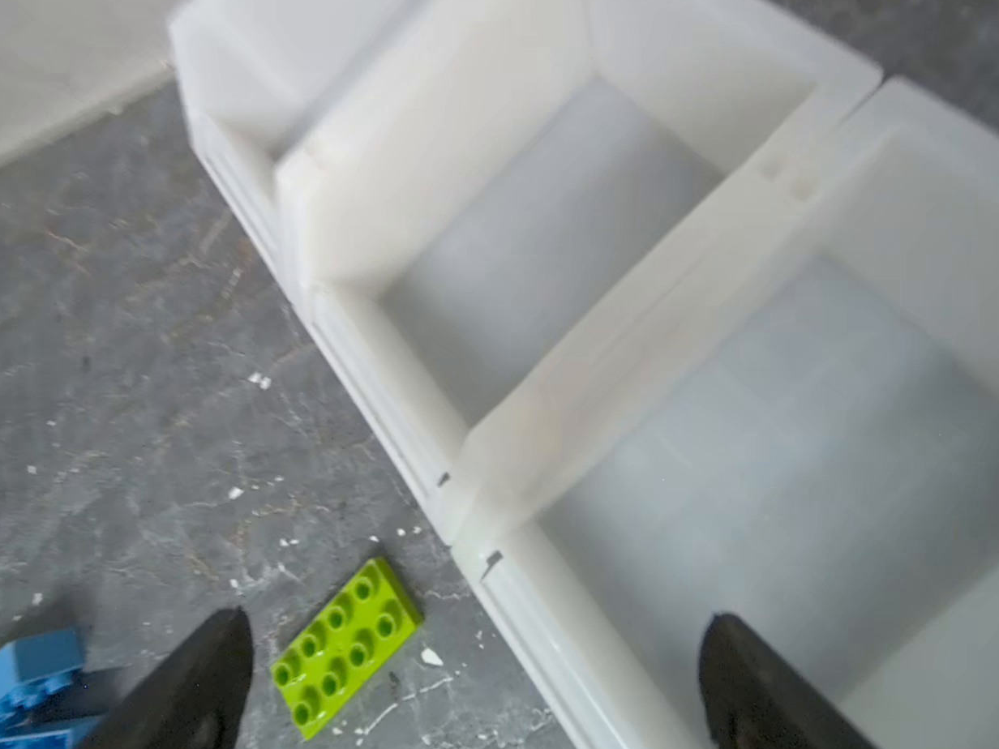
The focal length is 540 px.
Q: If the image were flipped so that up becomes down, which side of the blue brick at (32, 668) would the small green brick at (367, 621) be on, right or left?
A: right
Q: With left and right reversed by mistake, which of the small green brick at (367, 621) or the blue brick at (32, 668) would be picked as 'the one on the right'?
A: the blue brick
